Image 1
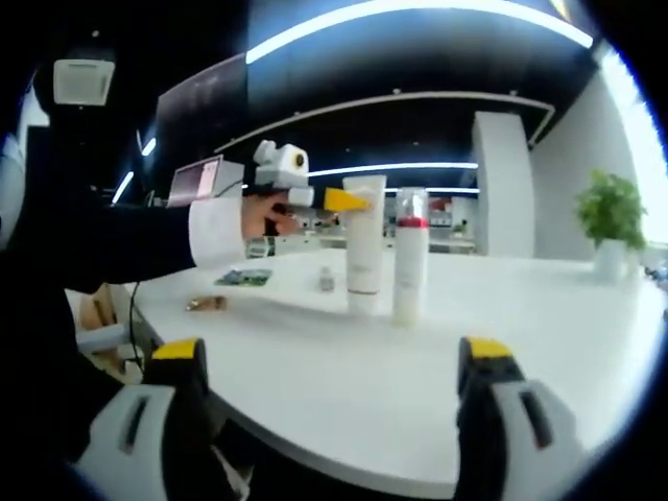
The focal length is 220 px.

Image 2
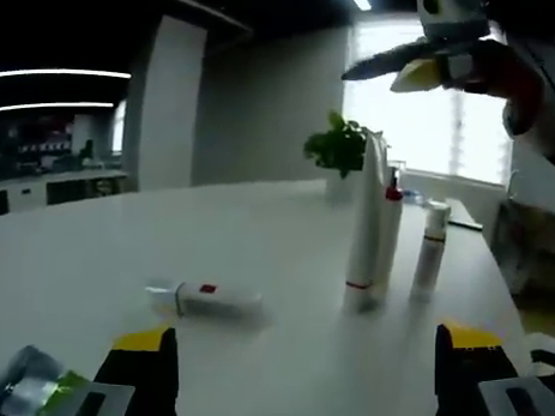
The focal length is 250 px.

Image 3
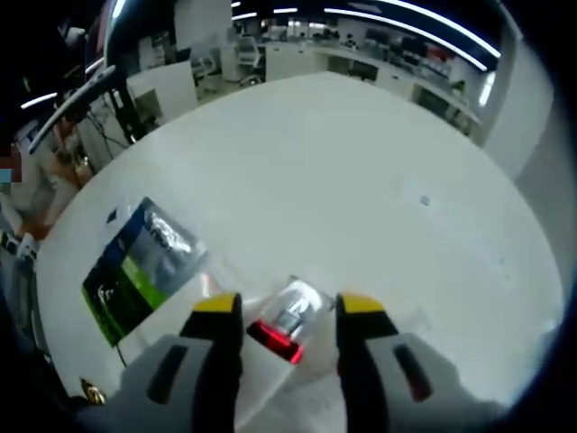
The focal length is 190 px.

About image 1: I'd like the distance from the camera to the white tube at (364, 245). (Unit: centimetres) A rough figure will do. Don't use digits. twenty-eight centimetres
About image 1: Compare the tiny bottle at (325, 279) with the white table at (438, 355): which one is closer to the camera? the white table
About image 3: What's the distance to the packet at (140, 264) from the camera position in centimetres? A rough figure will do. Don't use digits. fourteen centimetres
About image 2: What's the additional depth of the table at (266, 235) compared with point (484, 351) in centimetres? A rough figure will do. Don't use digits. forty-five centimetres
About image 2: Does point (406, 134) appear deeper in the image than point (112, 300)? yes
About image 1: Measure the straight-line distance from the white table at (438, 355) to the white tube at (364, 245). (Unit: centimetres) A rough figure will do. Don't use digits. sixteen centimetres
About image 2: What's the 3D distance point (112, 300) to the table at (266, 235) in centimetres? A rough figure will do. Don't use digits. thirty-three centimetres
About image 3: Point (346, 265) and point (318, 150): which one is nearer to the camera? point (346, 265)
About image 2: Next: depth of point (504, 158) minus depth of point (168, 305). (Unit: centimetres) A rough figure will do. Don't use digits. one hundred thirty-six centimetres
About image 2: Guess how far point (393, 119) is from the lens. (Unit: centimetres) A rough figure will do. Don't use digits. two hundred twenty centimetres
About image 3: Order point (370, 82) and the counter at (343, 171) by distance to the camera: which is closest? the counter at (343, 171)
